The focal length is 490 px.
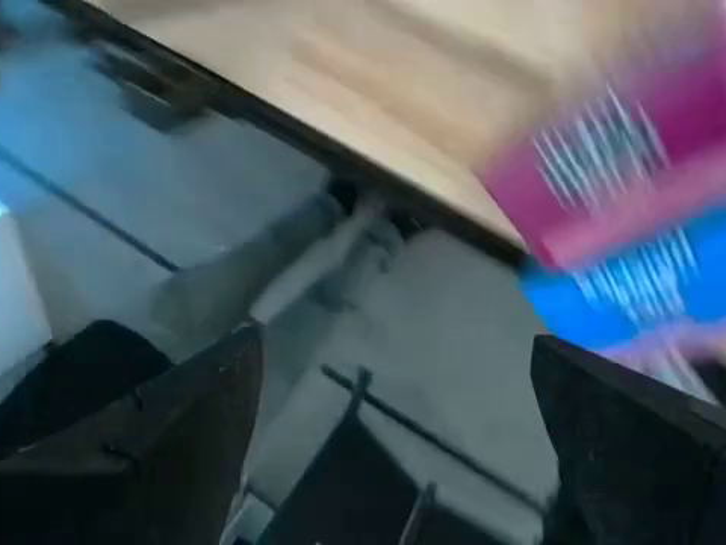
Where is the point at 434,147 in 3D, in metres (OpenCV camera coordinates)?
(0.043, -0.075, 0.295)

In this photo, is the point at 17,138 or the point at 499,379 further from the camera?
the point at 17,138

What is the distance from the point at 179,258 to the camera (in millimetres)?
2035

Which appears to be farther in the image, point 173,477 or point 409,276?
point 409,276

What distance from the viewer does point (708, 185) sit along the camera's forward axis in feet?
0.421

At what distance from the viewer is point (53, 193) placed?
224.5 cm

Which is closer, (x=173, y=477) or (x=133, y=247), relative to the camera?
(x=173, y=477)

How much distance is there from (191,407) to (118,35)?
15.03 inches

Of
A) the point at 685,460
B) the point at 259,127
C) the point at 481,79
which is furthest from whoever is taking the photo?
the point at 259,127

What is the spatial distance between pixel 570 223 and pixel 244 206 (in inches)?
62.05

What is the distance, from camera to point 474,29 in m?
0.249

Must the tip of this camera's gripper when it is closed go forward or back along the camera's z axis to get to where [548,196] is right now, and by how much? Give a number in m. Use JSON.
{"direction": "forward", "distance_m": 0.040}

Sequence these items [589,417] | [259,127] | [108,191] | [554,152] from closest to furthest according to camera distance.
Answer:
[589,417]
[554,152]
[259,127]
[108,191]

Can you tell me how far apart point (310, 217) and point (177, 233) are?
2.805ft

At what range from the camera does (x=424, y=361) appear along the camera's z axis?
1.636m

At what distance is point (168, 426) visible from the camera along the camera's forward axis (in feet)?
0.214

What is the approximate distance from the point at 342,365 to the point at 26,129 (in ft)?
5.578

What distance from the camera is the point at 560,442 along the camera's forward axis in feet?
0.306

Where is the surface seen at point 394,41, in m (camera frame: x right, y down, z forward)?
(0.017, -0.127, 0.271)

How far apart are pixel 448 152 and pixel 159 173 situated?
170.1cm

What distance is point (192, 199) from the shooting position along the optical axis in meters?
1.760

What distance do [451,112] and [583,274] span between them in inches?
6.01

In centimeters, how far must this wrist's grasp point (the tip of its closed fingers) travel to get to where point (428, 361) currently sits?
155.4

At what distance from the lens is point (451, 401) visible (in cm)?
168.6

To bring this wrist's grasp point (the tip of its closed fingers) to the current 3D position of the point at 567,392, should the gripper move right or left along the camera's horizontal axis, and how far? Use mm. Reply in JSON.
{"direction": "right", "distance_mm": 30}

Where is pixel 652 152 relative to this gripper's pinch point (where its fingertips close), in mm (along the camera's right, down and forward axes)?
(68, -50, 21)

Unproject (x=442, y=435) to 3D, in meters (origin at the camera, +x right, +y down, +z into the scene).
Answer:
(0.291, 0.600, 1.813)
